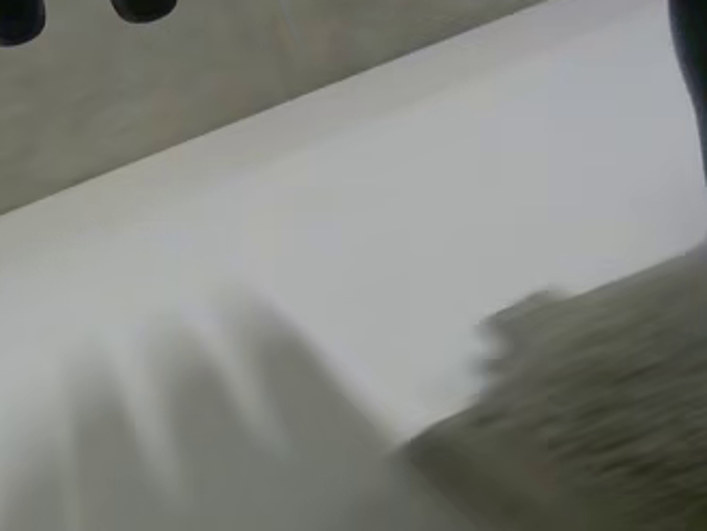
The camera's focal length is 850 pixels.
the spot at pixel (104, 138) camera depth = 0.572 meters
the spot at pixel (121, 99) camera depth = 0.570 meters
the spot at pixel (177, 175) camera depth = 0.510 meters
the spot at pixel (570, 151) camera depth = 0.350 meters
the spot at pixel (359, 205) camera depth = 0.365 meters
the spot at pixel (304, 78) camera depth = 0.616 meters
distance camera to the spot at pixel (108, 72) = 0.562 meters
